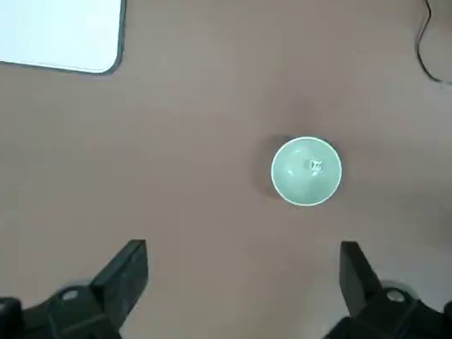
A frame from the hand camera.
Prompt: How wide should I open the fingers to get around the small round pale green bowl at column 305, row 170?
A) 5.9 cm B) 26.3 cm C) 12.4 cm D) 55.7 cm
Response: C) 12.4 cm

